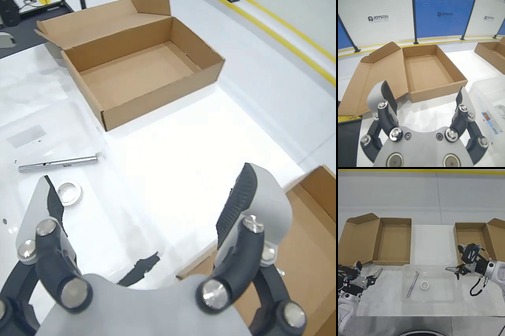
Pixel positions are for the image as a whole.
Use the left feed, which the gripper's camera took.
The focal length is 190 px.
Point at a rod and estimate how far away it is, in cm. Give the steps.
Position in the image: (58, 164)
Edge pixels: (18, 170), (97, 158)
Size in pixels = √((97 − 18)² + (170 − 158)²) = 80 px
Real size ≈ 15.1 cm
Depth = focal length × real size / size in pixels = 190 × 15.1 / 80 = 35.9 cm
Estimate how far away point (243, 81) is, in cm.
140.5
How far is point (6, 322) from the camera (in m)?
0.061
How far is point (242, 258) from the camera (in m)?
0.067
